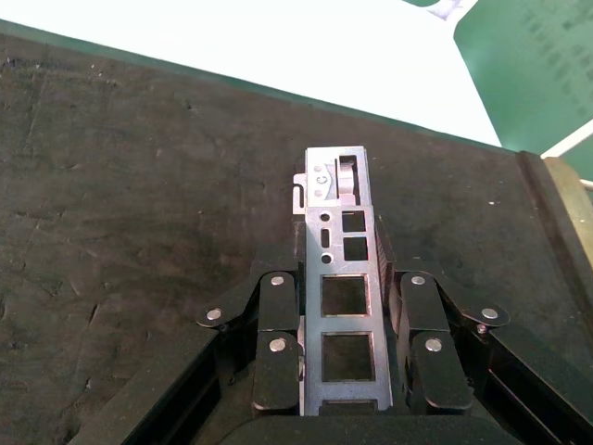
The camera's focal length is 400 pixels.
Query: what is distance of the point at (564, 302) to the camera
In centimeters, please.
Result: About 25.4 centimeters.
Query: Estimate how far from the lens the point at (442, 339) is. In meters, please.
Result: About 0.097 meters.
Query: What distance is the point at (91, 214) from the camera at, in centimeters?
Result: About 16.4 centimeters.
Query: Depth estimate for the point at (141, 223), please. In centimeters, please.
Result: About 17.0 centimeters.
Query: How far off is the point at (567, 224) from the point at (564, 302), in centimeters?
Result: About 5.9 centimeters.
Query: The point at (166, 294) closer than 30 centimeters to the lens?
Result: Yes.
